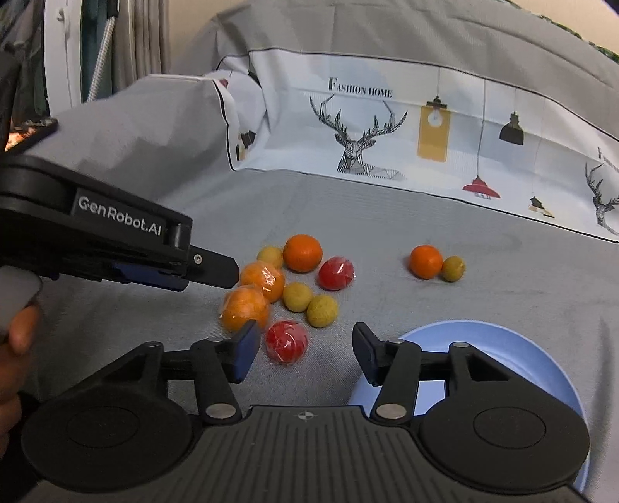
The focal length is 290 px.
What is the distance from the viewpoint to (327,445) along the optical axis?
0.157ft

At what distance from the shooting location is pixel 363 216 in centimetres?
37.7

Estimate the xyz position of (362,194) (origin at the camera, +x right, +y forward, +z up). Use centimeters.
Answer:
(8.5, 43.2, 9.9)

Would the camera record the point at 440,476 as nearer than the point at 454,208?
Yes

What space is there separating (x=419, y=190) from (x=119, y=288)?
1.498 feet

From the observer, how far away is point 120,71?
575 mm

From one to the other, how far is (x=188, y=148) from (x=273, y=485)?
0.40m

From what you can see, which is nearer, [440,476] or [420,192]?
[440,476]

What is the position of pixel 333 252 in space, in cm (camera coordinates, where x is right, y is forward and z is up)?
(2.9, 31.7, 0.7)

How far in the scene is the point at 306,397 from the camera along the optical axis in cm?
18.5

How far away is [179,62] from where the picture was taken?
0.59m

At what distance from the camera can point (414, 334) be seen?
19.7 centimetres

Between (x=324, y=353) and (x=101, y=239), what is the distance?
17.8 cm

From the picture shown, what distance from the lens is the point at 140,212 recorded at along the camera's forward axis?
0.09 metres

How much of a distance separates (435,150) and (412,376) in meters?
0.54

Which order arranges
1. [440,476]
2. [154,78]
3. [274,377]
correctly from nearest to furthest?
[440,476]
[274,377]
[154,78]

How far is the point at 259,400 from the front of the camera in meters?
0.18
